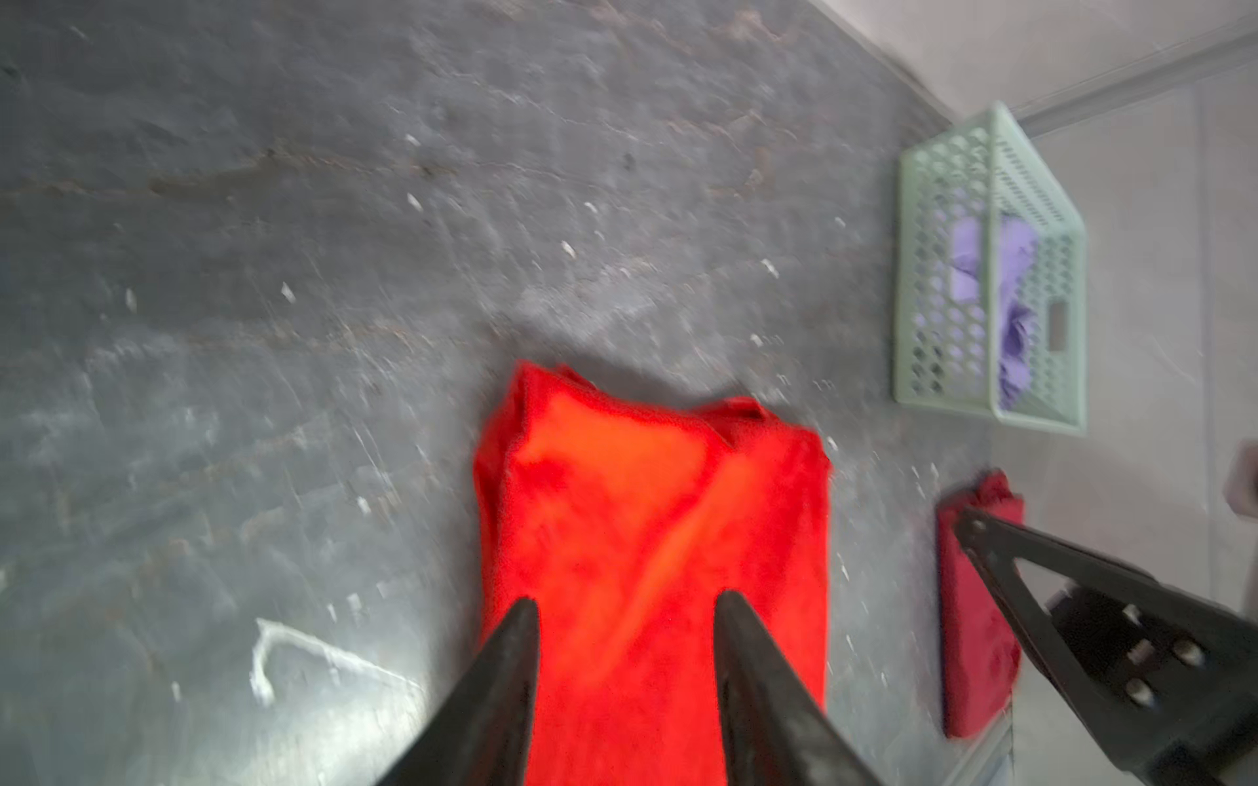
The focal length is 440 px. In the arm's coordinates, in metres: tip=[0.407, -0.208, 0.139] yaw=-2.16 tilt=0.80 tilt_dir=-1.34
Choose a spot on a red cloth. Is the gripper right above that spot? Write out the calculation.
Red cloth: pixel (644, 509)
Spot straight below the gripper: (464, 520)
Gap right in the image ~ 0.078 m
Gap up in the image ~ 0.000 m
Image right, in the arm's axes = (cos(yaw), sin(yaw)) = (cos(-2.16), sin(-2.16)) = (-0.556, -0.831)
Image up, in the arm's axes = (-sin(yaw), cos(yaw)) = (0.831, -0.556)
Move = gap right * image right + gap up * image up = 0.078 * (-0.556, -0.831) + 0.000 * (0.831, -0.556) = (-0.043, -0.065) m
New position = tip + move = (0.407, -0.208) + (-0.043, -0.065) = (0.364, -0.273) m
Length of the move = sqrt((-0.043)**2 + (-0.065)**2) = 0.078 m
Lined up (within 0.02 m)? 0.078 >= 0.02, so no
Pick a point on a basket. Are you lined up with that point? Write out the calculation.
Basket: pixel (993, 282)
Spot straight below the gripper: (464, 520)
Gap right in the image ~ 0.388 m
Gap up in the image ~ 0.140 m
Image right, in the arm's axes = (cos(yaw), sin(yaw)) = (cos(-2.16), sin(-2.16)) = (-0.556, -0.831)
Image up, in the arm's axes = (-sin(yaw), cos(yaw)) = (0.831, -0.556)
Move = gap right * image right + gap up * image up = 0.388 * (-0.556, -0.831) + 0.140 * (0.831, -0.556) = (-0.099, -0.400) m
New position = tip + move = (0.407, -0.208) + (-0.099, -0.400) = (0.308, -0.608) m
Length of the move = sqrt((-0.099)**2 + (-0.400)**2) = 0.412 m
Lined up (within 0.02 m)? 0.412 >= 0.02, so no
